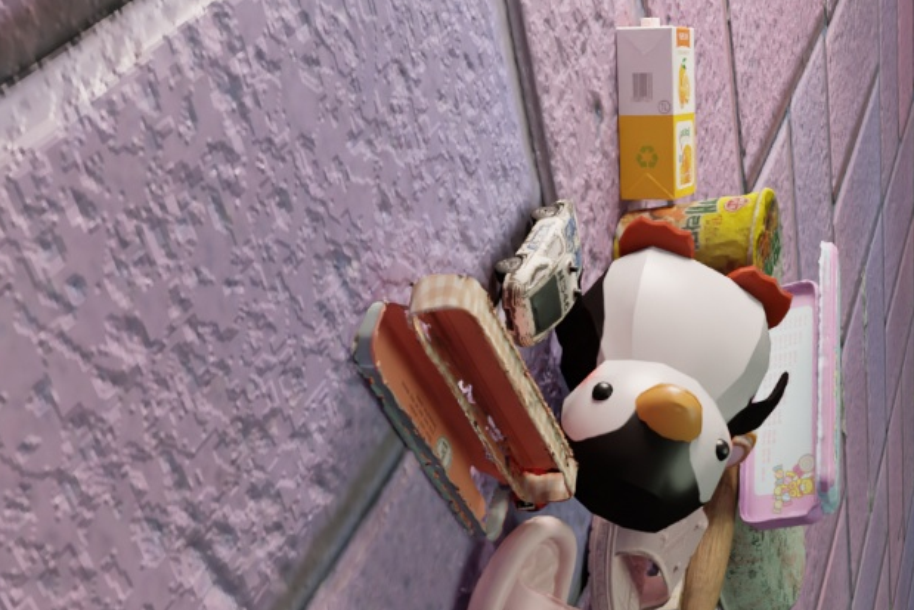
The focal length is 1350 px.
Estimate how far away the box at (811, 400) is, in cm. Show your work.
Endpoints: (820, 244), (820, 520)
True size ≈ 22.4 cm
Size in the image = 520 - 244 = 276 px
Depth = focal length · true size / size in the image = 1350 · 22.4 / 276 = 109.6 cm
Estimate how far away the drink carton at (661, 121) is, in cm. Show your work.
Endpoints: (654, 18), (659, 200)
True size ≈ 13.0 cm
Size in the image = √((659 - 654)² + (200 - 18)²) = 182 px
Depth = focal length · true size / size in the image = 1350 · 13.0 / 182 = 96.4 cm
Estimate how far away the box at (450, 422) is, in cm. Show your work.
Endpoints: (418, 279), (546, 504)
True size ≈ 13.1 cm
Size in the image = √((546 - 418)² + (504 - 279)²) = 259 px
Depth = focal length · true size / size in the image = 1350 · 13.1 / 259 = 68.3 cm
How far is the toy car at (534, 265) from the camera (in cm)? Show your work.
Endpoints: (534, 211), (547, 338)
True size ≈ 7.4 cm
Size in the image = √((547 - 534)² + (338 - 211)²) = 128 px
Depth = focal length · true size / size in the image = 1350 · 7.4 / 128 = 78.0 cm
